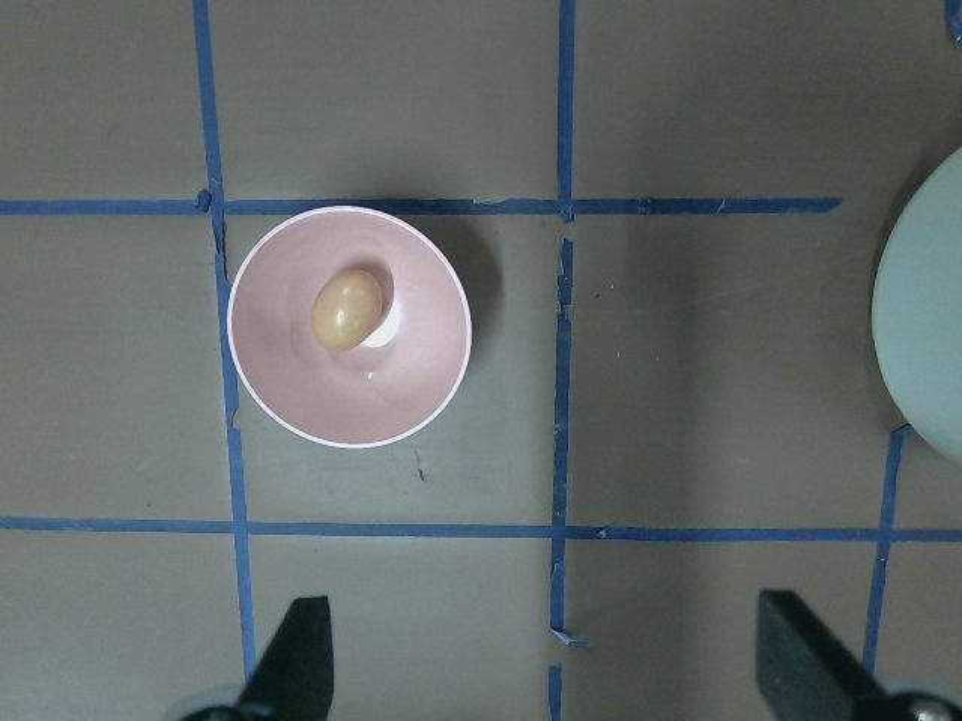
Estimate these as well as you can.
Prompt: Which direction along each gripper axis, and how far, to get the fingertips on the pink bowl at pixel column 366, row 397? Round it.
Response: It needs 9 cm to the left, 0 cm up and 32 cm forward.

Prompt: quick one: wrist camera frame, up or down for the fingers to point at the egg
Response: Shift up.

Prompt: How far ahead of the fingertips is the egg, measured along the gripper's pointing direction? Round it.
Response: 30 cm.

Prompt: Which way, and how far, should the hand shift sideways to be centered on the egg? Round it.
Response: Roughly 10 cm to the left.

